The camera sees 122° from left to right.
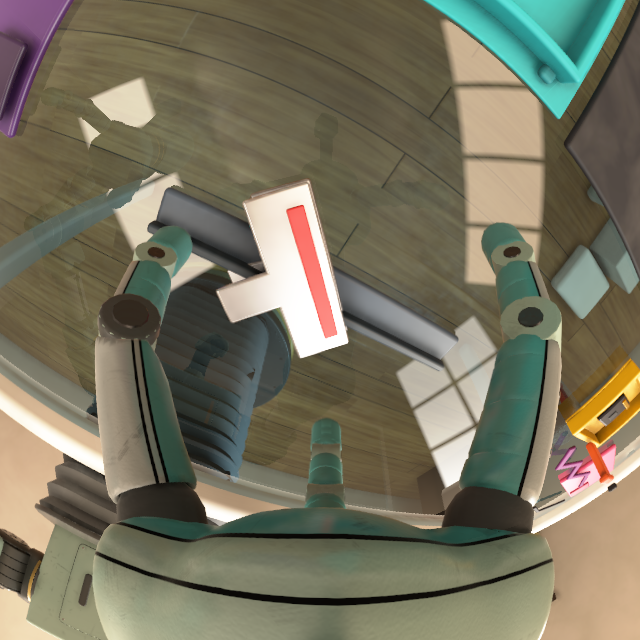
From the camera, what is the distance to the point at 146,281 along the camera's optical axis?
0.264 feet

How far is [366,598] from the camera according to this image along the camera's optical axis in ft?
0.059

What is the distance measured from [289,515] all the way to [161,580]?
21 millimetres

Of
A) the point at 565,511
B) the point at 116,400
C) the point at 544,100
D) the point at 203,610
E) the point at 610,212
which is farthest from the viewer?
the point at 565,511

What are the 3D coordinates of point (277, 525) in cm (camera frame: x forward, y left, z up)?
(2.7, 0.5, -2.2)

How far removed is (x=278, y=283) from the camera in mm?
141

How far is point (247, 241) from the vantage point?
0.149 m

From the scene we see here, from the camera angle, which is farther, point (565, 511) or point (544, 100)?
point (565, 511)

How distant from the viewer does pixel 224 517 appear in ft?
1.103

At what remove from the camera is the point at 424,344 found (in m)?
0.186

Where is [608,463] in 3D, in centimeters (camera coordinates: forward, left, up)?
(36.4, -59.5, -29.6)

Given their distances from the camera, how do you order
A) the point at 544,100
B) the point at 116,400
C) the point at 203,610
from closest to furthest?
the point at 203,610
the point at 116,400
the point at 544,100

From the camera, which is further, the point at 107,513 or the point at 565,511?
the point at 565,511

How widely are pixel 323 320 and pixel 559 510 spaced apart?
0.904m

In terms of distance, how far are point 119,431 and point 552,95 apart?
0.222 m

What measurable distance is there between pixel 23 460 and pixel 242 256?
6.005 feet

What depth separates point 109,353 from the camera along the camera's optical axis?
5.8 cm

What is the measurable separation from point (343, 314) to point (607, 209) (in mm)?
193

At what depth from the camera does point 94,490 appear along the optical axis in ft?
0.938

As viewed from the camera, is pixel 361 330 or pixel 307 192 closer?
pixel 307 192

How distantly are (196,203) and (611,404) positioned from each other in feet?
1.500

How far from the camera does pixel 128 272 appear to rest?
0.266 feet

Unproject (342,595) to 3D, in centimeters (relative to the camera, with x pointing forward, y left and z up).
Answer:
(1.8, -0.2, -2.3)
